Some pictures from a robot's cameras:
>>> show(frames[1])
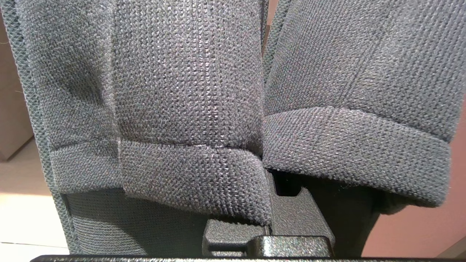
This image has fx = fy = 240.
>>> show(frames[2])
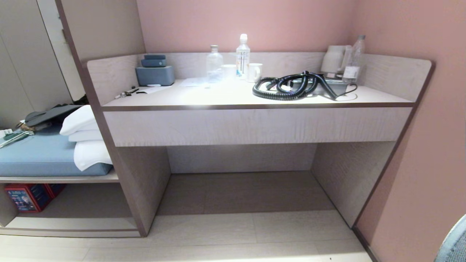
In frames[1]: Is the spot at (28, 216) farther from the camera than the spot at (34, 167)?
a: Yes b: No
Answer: b
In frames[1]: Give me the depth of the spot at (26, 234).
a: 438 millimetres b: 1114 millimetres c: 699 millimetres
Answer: c
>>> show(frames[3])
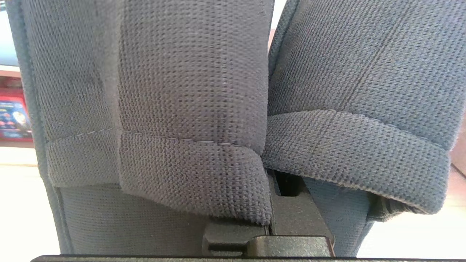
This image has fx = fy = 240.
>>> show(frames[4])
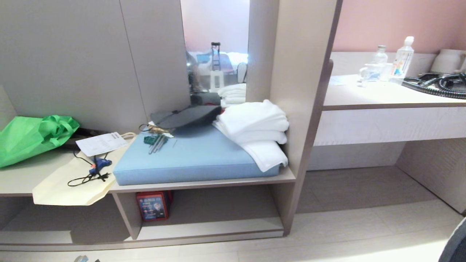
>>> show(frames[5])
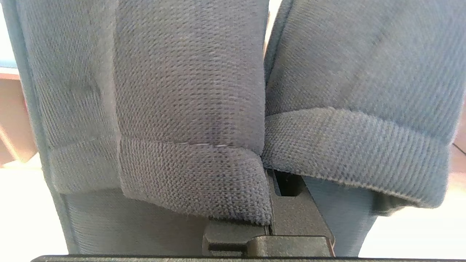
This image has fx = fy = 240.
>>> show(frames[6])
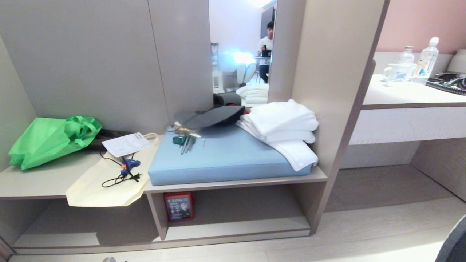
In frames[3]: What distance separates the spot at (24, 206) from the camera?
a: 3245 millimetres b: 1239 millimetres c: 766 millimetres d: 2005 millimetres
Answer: c
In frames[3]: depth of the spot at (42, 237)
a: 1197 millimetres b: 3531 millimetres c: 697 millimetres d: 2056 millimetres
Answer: c
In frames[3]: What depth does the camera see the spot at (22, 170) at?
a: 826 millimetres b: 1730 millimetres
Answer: a
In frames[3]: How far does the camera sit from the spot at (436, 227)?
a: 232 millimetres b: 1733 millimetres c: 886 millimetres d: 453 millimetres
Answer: c
